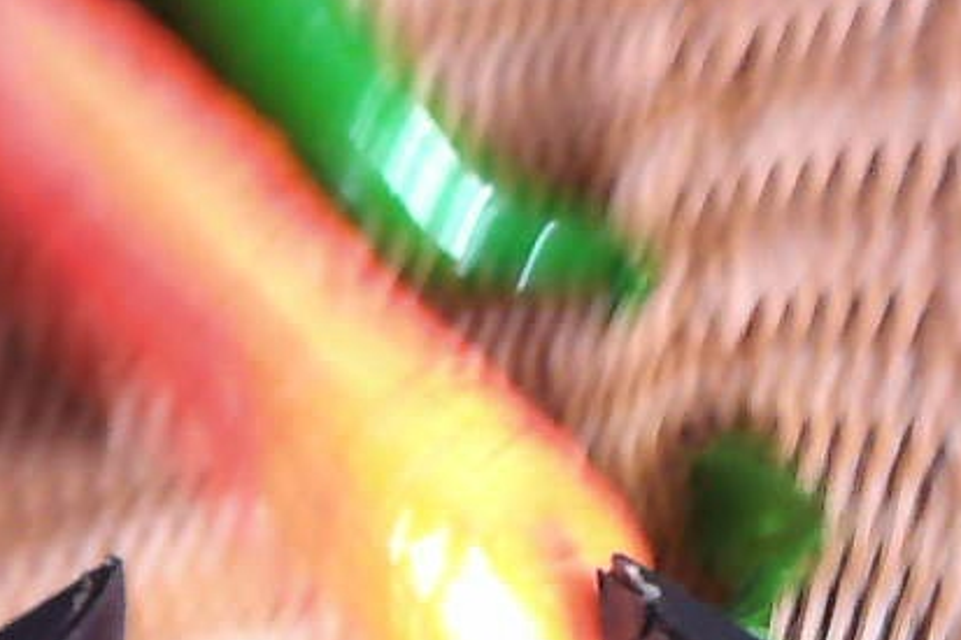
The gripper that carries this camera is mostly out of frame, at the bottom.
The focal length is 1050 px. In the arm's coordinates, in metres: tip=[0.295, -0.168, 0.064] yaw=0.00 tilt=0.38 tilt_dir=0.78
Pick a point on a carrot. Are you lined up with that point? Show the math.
Carrot: at (303, 382)
Going straight down, the gripper lands at: (284, 531)
Gap right in the image ~ -0.005 m
Gap up in the image ~ 0.028 m
Image right, in the arm's axes = (cos(yaw), sin(yaw)) = (cos(0.00), sin(0.00)) = (1.000, 0.000)
Image up, in the arm's axes = (-sin(yaw), cos(yaw)) = (0.000, 1.000)
Move = gap right * image right + gap up * image up = -0.005 * (1.000, 0.000) + 0.028 * (0.000, 1.000) = (-0.005, 0.028) m
New position = tip + move = (0.295, -0.168) + (-0.005, 0.028) = (0.290, -0.140) m
Length of the move = sqrt((-0.005)**2 + 0.028**2) = 0.028 m
Lined up (within 0.02 m)? 0.028 >= 0.02, so no
